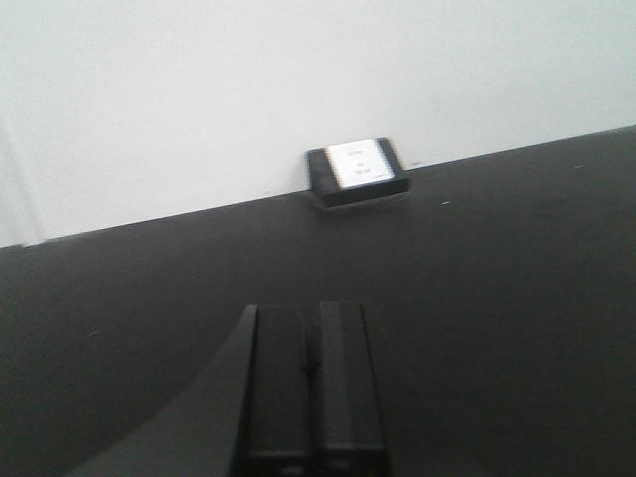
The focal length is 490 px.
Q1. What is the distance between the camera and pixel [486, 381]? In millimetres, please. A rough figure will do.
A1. 422

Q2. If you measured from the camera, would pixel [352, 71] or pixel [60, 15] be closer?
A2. pixel [60, 15]

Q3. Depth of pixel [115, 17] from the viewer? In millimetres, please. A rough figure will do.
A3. 680

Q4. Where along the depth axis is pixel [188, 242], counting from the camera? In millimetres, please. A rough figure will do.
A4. 712

